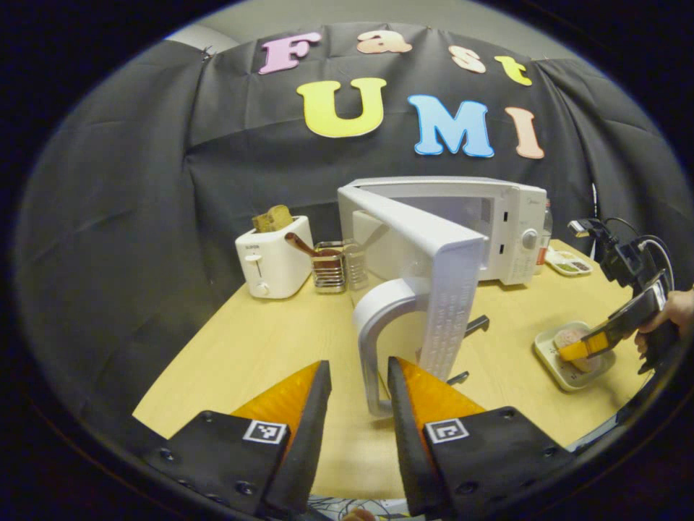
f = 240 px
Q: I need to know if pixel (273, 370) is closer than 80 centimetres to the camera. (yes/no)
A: Yes
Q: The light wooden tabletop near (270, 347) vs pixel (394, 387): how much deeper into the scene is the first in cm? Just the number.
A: 29.1
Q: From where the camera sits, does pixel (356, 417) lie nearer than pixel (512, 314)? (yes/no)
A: Yes
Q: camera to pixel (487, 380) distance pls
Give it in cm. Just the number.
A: 25.3
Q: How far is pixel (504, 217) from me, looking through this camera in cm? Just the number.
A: 41.2
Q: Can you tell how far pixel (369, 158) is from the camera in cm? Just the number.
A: 80.7
